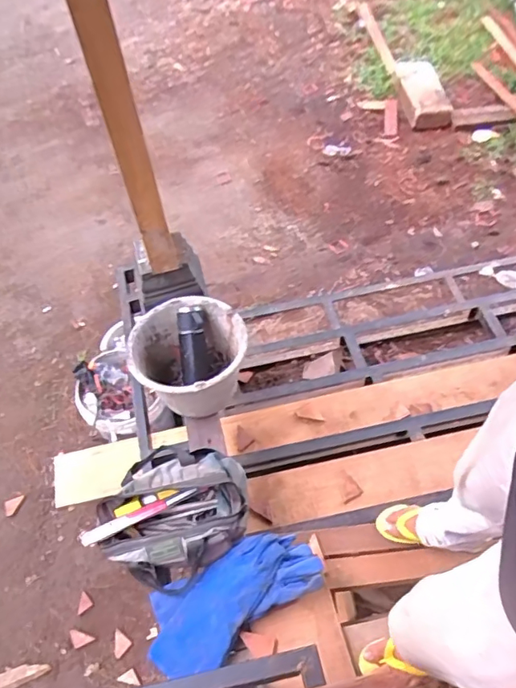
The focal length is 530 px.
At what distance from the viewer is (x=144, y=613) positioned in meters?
1.65

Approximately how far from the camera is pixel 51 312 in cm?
238.7

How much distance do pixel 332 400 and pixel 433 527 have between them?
680 mm

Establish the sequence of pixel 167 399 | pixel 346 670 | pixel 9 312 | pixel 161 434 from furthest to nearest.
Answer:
1. pixel 9 312
2. pixel 161 434
3. pixel 167 399
4. pixel 346 670

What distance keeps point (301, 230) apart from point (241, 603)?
200.9cm

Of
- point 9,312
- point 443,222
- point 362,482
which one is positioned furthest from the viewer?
point 443,222

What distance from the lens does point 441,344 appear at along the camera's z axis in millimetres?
2208

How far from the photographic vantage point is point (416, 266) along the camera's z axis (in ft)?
8.27

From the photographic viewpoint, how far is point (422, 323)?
2.27 m

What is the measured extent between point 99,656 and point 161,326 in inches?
43.22

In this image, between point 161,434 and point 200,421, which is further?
point 161,434

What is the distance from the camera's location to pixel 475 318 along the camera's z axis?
89.33 inches

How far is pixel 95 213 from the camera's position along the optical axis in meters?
2.77

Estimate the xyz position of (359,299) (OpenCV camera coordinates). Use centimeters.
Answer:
(43.8, -16.4, 236.8)

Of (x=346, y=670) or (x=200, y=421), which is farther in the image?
(x=200, y=421)

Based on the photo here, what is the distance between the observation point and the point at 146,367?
1318mm

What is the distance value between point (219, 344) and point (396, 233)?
1599mm

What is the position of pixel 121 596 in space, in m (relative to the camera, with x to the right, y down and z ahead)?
(-0.467, 0.870, 1.668)

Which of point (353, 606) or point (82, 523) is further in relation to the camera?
point (82, 523)

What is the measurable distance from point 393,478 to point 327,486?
0.605ft

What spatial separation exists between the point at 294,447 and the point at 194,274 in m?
0.57

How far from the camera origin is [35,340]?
2299mm

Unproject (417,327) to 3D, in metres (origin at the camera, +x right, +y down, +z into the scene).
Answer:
(0.669, -0.046, 2.290)
